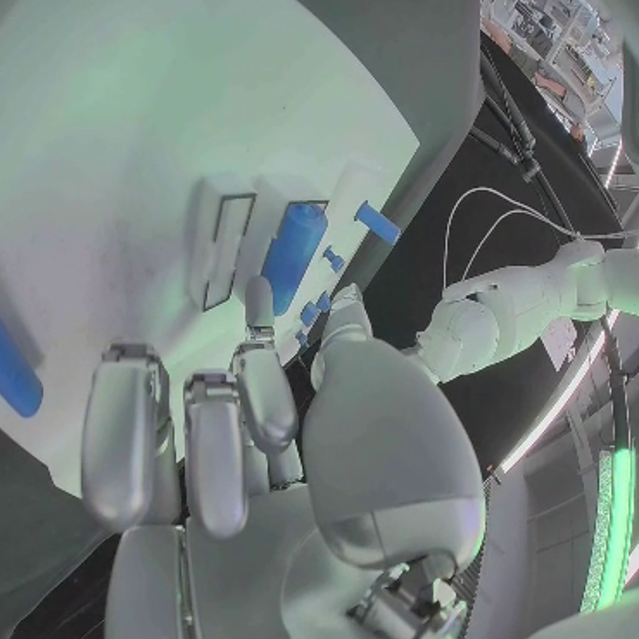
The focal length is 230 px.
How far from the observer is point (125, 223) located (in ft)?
0.201

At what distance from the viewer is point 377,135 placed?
16.4 cm

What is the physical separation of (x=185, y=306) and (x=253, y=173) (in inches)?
2.69

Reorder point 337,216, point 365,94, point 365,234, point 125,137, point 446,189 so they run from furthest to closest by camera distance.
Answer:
point 446,189 → point 365,234 → point 337,216 → point 365,94 → point 125,137

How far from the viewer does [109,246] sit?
0.060m

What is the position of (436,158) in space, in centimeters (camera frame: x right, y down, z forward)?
(22.2, -25.0, 38.1)

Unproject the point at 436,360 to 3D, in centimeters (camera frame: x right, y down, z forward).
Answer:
(16.2, 4.2, 30.0)

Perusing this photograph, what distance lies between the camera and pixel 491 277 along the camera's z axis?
302 mm

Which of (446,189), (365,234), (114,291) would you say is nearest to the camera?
(114,291)

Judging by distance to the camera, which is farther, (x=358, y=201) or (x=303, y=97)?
(x=358, y=201)

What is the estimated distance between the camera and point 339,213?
20.0 centimetres

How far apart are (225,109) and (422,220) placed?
69.4cm

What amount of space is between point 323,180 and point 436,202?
603 millimetres

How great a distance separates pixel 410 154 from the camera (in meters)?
0.255

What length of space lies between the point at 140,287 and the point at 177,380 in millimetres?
92

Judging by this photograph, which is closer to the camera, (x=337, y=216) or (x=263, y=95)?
(x=263, y=95)

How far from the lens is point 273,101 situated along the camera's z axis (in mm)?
80

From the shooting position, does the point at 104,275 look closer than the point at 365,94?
Yes

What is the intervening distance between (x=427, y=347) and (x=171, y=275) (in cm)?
31.3

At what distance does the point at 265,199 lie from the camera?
102 millimetres

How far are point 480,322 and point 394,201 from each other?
0.192 m

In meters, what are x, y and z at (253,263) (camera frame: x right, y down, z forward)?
(-0.036, -0.025, 0.123)

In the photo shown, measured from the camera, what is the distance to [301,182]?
12.6 cm
